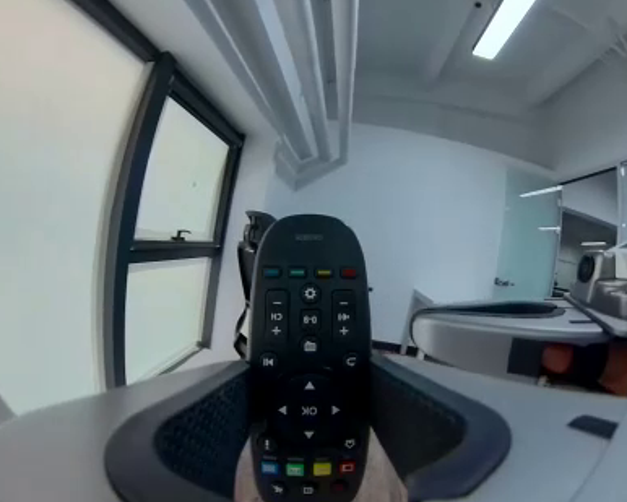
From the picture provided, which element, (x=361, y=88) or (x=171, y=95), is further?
(x=361, y=88)

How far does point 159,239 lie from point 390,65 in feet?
9.667

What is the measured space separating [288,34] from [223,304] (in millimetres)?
1732

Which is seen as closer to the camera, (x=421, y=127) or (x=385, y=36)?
(x=385, y=36)

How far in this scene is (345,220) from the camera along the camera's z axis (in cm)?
257.3

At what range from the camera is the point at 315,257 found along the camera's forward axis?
97 millimetres

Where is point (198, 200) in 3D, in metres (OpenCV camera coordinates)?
(-0.717, -0.315, 1.429)

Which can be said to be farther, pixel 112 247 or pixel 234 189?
pixel 234 189

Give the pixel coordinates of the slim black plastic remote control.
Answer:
(307, 356)

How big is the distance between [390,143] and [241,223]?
1.849m

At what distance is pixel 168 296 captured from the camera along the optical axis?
1325mm

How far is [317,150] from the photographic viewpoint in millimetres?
2367

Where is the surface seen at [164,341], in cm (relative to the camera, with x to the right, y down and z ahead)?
(-92.9, 57.9, 135.0)

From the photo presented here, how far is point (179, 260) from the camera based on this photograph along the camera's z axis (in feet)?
4.523

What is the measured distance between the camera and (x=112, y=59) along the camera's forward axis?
61.7 centimetres

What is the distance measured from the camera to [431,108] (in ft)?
7.946

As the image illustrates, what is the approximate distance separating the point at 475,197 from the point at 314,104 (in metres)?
1.998

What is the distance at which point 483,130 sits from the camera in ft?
7.694
